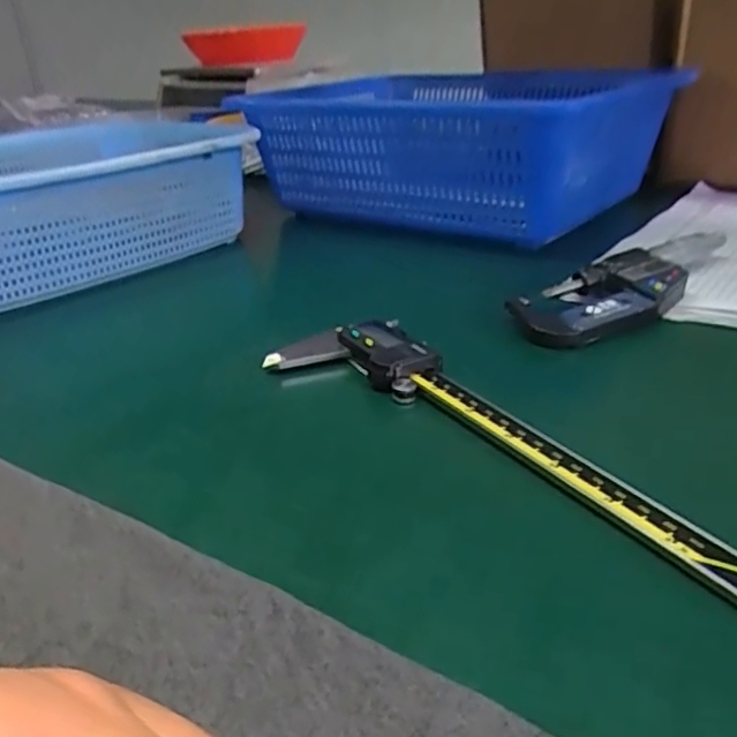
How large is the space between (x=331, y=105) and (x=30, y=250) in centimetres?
24.1

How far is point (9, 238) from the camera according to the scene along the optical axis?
42.8 cm

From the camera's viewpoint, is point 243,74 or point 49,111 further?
point 49,111

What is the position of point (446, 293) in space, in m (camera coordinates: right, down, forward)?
(0.063, -0.060, 0.554)

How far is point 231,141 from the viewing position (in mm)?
504

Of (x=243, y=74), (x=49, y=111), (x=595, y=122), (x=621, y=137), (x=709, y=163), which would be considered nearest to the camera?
(x=595, y=122)

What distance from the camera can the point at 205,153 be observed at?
495mm

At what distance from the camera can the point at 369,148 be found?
0.52 meters

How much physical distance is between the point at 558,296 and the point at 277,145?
0.29 meters

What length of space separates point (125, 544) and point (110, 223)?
312 mm

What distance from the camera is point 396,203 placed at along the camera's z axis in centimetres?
56.0

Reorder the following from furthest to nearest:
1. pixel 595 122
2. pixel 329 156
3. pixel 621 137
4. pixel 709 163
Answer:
pixel 709 163 > pixel 329 156 > pixel 621 137 > pixel 595 122

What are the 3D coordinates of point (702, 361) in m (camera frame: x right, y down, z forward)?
(0.182, -0.004, 0.375)

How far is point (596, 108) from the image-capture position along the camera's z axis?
0.43 meters

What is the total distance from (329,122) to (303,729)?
0.45 metres

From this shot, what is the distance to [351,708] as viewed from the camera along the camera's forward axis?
0.557 ft

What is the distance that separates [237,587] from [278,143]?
1.452ft

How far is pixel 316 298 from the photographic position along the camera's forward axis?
0.62m

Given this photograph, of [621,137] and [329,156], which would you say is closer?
[621,137]

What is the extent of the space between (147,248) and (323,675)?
1.351 feet

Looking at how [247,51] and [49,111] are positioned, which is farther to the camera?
[49,111]

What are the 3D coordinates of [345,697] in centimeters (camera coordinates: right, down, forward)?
(-0.6, 8.2, 17.2)

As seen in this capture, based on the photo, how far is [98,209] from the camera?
18.31 inches
